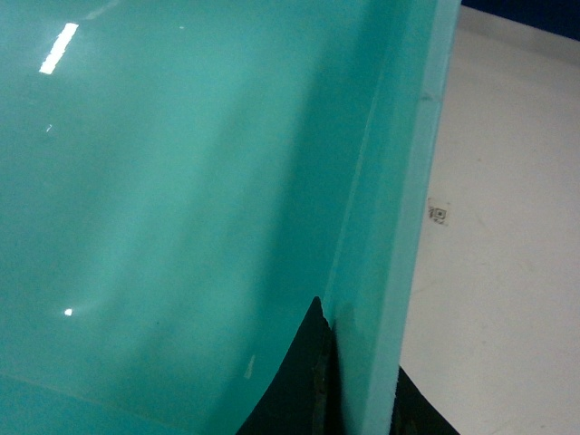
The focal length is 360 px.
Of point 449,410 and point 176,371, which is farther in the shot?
point 449,410

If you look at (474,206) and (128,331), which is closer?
(128,331)

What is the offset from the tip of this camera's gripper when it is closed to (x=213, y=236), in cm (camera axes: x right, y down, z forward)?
(-4.6, -1.8, 6.1)

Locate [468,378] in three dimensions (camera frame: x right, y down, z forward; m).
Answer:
(0.098, 0.087, 0.209)

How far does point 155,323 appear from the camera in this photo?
0.15 m

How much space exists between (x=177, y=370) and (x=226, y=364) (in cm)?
2.1

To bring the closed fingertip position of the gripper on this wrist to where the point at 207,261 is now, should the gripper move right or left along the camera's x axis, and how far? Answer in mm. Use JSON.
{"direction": "left", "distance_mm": 48}

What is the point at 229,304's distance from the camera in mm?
156

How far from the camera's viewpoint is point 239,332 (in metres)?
0.15

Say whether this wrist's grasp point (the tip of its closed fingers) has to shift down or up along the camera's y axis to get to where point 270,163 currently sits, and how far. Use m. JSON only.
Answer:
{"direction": "up", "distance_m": 0.051}

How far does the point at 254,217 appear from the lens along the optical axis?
0.16 meters

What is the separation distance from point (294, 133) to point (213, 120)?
39 mm

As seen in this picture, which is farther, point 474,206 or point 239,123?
point 474,206

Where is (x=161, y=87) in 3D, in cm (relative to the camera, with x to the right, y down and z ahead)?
(-6.7, -6.8, 17.8)

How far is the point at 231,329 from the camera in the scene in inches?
6.04

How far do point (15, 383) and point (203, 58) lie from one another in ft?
0.55

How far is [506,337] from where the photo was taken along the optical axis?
0.22 m

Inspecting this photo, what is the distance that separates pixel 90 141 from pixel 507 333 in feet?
0.83

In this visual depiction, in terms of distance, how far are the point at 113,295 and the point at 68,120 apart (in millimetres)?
90

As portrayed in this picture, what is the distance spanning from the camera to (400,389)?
2.64 inches

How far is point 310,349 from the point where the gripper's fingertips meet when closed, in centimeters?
2.7

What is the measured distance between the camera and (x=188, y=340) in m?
0.15

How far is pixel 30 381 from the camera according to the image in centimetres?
15.3

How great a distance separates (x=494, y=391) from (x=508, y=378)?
0.01 metres

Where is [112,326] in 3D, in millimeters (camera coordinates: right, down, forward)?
(-79, 42, 155)
